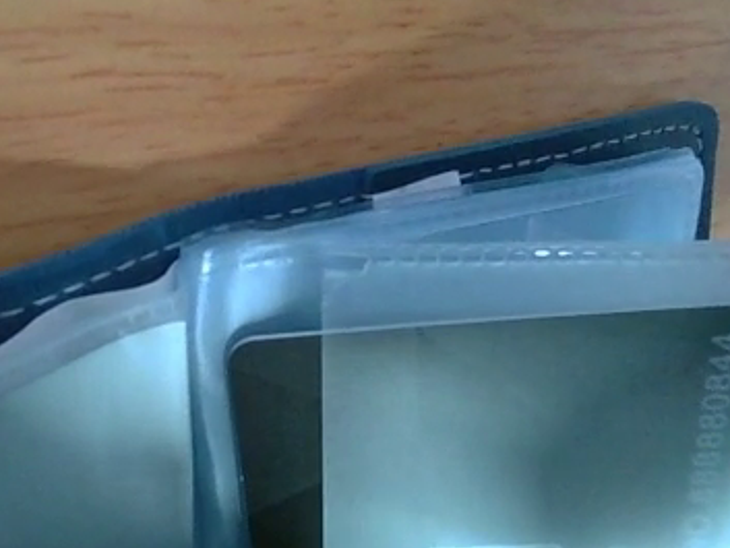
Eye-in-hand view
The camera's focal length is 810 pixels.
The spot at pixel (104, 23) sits 2.8 inches from the camera.
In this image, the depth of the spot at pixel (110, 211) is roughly 2.9 inches.
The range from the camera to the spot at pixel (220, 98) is 3.1 inches.
